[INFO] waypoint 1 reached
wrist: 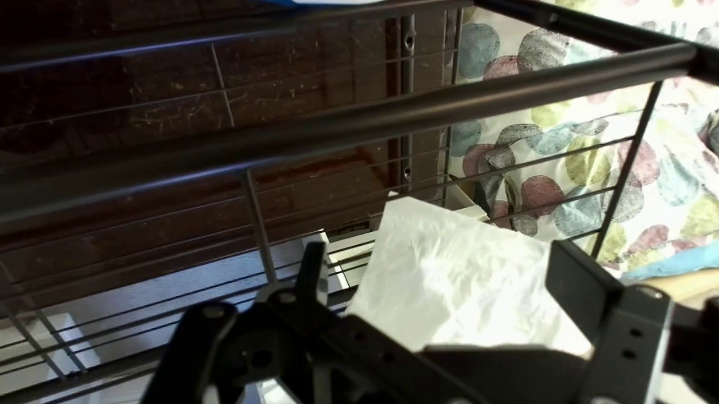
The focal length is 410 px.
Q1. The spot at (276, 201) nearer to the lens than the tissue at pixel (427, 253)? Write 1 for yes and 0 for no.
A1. 0

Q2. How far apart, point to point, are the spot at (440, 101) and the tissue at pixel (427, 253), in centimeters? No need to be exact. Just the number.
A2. 8

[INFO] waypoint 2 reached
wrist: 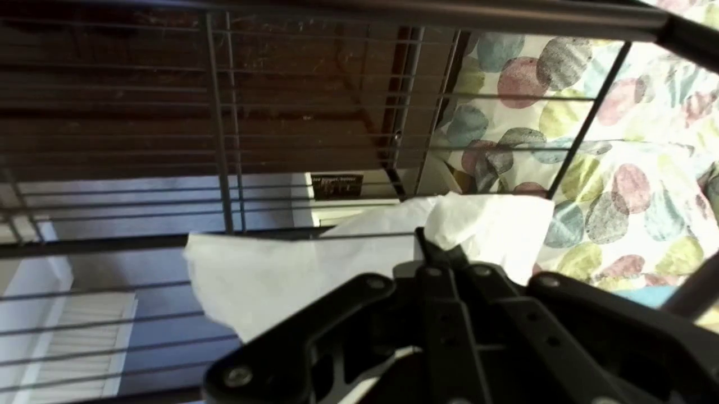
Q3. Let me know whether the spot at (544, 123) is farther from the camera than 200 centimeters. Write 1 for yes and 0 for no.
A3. 0

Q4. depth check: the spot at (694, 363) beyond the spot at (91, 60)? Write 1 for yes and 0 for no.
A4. 0

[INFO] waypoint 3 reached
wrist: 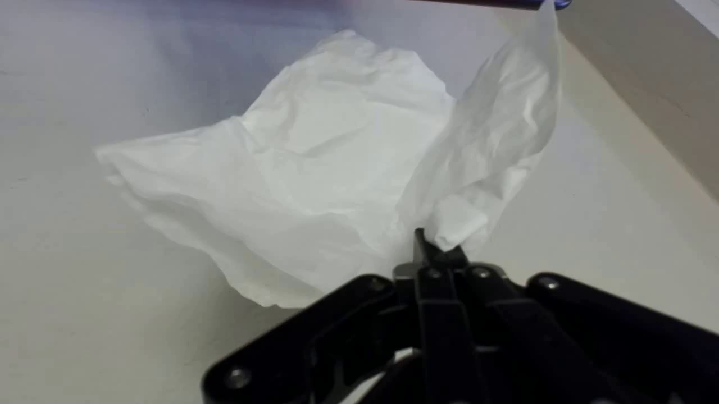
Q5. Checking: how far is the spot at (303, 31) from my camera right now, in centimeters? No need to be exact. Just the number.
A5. 71

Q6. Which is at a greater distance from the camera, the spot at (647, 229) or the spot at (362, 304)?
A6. spot at (647, 229)

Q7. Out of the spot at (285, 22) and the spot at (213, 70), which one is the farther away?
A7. spot at (285, 22)

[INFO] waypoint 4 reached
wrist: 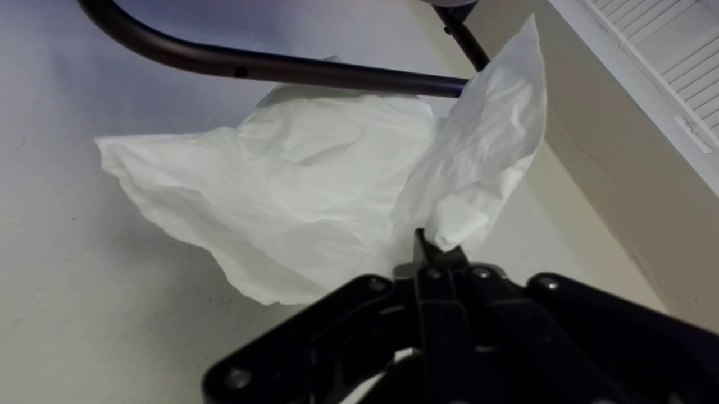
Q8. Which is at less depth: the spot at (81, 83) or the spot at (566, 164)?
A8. spot at (81, 83)

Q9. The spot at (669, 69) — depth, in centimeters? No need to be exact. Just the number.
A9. 111

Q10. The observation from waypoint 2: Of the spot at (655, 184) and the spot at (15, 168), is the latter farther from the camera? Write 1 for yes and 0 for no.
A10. 0

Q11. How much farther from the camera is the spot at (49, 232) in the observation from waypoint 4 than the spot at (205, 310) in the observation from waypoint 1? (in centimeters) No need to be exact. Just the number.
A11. 30

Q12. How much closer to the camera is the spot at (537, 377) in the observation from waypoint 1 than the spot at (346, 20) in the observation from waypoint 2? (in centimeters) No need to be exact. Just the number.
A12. 7

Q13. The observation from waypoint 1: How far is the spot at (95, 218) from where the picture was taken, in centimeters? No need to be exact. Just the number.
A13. 47

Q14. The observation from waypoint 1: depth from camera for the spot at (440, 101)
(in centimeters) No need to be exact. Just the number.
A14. 15

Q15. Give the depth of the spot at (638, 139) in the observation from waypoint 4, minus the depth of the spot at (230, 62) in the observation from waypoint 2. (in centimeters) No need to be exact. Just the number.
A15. 44

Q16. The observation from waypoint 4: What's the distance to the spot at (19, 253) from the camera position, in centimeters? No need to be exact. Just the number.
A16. 39

